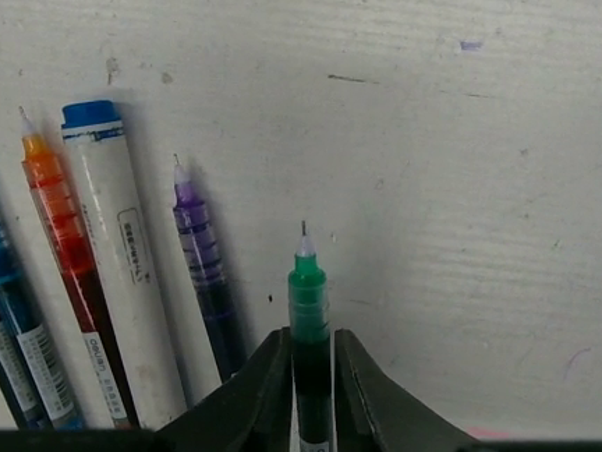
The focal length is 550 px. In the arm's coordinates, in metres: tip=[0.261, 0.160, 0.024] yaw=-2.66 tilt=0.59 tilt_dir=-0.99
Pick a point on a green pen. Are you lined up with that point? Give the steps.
Green pen: pixel (310, 327)
Where the gripper would land: (311, 317)
Gap right in the picture ≈ 0.001 m
Gap up in the picture ≈ 0.003 m
Picture right, in the arm's axes = (cos(yaw), sin(yaw)) = (cos(-2.66), sin(-2.66)) = (-0.886, -0.463)
Picture up, in the arm's axes = (-sin(yaw), cos(yaw)) = (0.463, -0.886)
Move = gap right * picture right + gap up * picture up = 0.001 * (-0.886, -0.463) + 0.003 * (0.463, -0.886) = (0.001, -0.003) m
New position = tip + move = (0.261, 0.160) + (0.001, -0.003) = (0.262, 0.157) m
Length of the move = sqrt(0.001^2 + (-0.003)^2) = 0.003 m
Lined up (within 0.02 m)? 0.003 < 0.02, so yes
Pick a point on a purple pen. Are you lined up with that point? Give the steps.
Purple pen: pixel (191, 214)
Where the gripper would land: (311, 317)
Gap right in the picture ≈ -0.034 m
Gap up in the picture ≈ 0.027 m
Picture right, in the arm's axes = (cos(yaw), sin(yaw)) = (cos(-2.66), sin(-2.66)) = (-0.886, -0.463)
Picture up, in the arm's axes = (-sin(yaw), cos(yaw)) = (0.463, -0.886)
Move = gap right * picture right + gap up * picture up = -0.034 * (-0.886, -0.463) + 0.027 * (0.463, -0.886) = (0.043, -0.008) m
New position = tip + move = (0.261, 0.160) + (0.043, -0.008) = (0.304, 0.152) m
Length of the move = sqrt(0.043^2 + (-0.008)^2) = 0.044 m
Lined up (within 0.02 m)? 0.044 >= 0.02, so no
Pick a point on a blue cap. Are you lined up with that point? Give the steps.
Blue cap: pixel (89, 113)
Where the gripper would land: (311, 317)
Gap right in the picture ≈ -0.056 m
Gap up in the picture ≈ 0.054 m
Picture right, in the arm's axes = (cos(yaw), sin(yaw)) = (cos(-2.66), sin(-2.66)) = (-0.886, -0.463)
Picture up, in the arm's axes = (-sin(yaw), cos(yaw)) = (0.463, -0.886)
Move = gap right * picture right + gap up * picture up = -0.056 * (-0.886, -0.463) + 0.054 * (0.463, -0.886) = (0.075, -0.022) m
New position = tip + move = (0.261, 0.160) + (0.075, -0.022) = (0.336, 0.138) m
Length of the move = sqrt(0.075^2 + (-0.022)^2) = 0.078 m
Lined up (within 0.02 m)? 0.078 >= 0.02, so no
